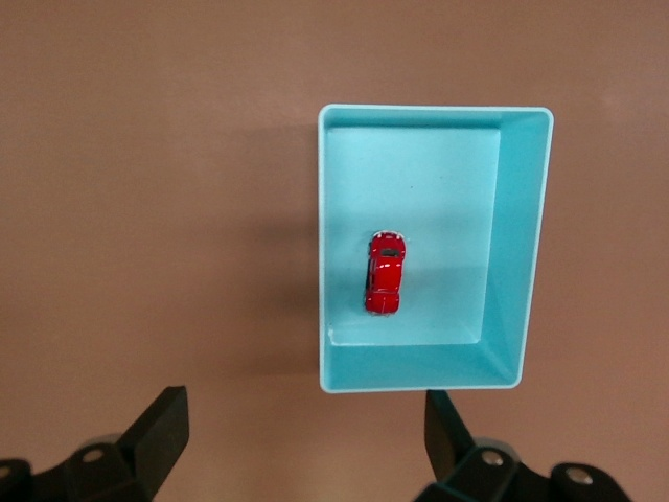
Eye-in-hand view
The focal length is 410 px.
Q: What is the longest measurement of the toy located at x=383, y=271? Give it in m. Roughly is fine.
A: 0.10 m.
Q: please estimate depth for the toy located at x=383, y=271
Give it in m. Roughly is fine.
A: 0.50 m.
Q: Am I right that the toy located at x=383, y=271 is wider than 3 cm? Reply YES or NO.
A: YES.
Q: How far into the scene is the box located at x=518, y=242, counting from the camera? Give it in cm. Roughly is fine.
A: 47 cm.
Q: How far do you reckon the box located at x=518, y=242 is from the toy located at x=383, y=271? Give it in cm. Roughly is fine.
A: 16 cm.
